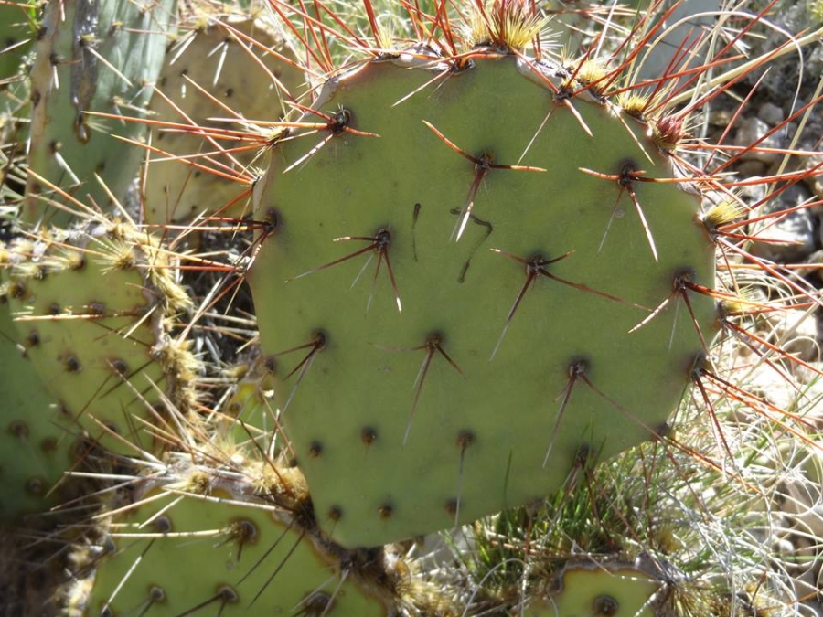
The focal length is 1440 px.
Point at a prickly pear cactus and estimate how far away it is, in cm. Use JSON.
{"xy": [469, 289], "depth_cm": 46.1}
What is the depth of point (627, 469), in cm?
56.0
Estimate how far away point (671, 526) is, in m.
0.544
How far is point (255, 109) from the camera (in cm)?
66.3
